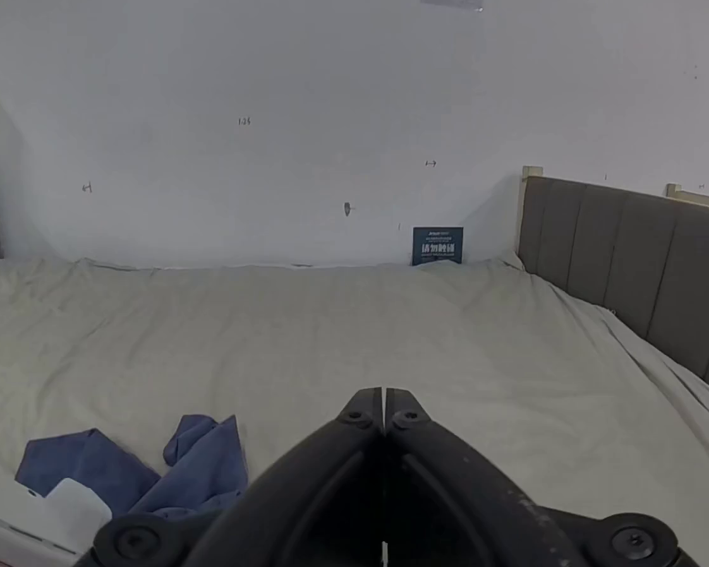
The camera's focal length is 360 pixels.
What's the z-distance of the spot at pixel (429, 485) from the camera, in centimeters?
7.0 centimeters
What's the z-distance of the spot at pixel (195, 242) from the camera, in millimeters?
1162 millimeters
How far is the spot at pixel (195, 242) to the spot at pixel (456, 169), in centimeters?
92.4 centimeters
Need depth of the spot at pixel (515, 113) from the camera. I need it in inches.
41.6 inches
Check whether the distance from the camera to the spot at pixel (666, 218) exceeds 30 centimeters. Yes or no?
yes
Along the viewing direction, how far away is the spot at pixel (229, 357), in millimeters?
606 millimeters
